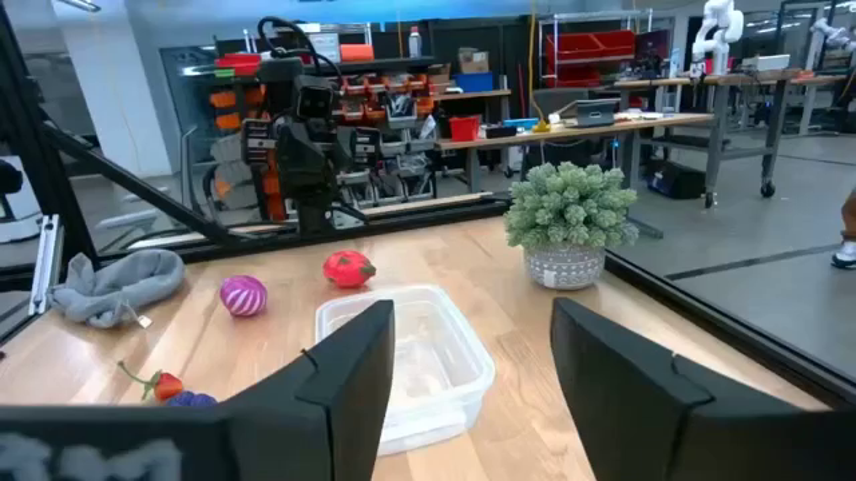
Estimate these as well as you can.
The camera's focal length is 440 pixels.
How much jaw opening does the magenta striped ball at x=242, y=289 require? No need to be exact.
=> around 5 centimeters
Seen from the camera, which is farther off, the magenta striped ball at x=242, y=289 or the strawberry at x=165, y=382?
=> the magenta striped ball
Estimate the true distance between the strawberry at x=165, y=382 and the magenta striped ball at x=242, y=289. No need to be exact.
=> around 14 centimeters
